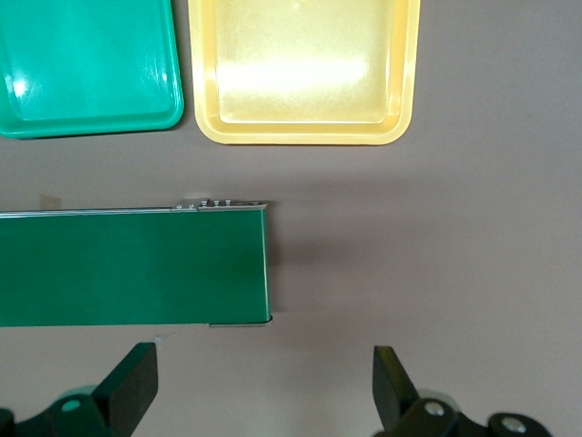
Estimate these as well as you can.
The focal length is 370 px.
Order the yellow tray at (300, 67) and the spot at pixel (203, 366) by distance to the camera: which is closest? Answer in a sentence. From the camera's viewpoint, the closer of the yellow tray at (300, 67) and the spot at pixel (203, 366) is the yellow tray at (300, 67).
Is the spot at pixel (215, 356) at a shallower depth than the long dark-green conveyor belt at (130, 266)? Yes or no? no
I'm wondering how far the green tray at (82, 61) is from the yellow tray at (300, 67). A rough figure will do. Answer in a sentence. The distance separating the yellow tray at (300, 67) and the green tray at (82, 61) is roughly 28 cm.
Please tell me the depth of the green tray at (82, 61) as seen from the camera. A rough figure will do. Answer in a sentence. From the viewpoint of this photo, the green tray at (82, 61) is 46 cm away.
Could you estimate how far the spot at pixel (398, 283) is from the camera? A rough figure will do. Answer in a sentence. The z-distance from the camera to the spot at pixel (398, 283) is 53 cm.
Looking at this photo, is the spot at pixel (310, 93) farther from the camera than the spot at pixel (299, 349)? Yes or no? no
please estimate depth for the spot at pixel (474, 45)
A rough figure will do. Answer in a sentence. Seen from the camera, the spot at pixel (474, 45) lies at a depth of 45 cm.
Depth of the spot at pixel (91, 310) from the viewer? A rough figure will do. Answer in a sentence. The estimated depth of the spot at pixel (91, 310) from the camera is 48 cm.
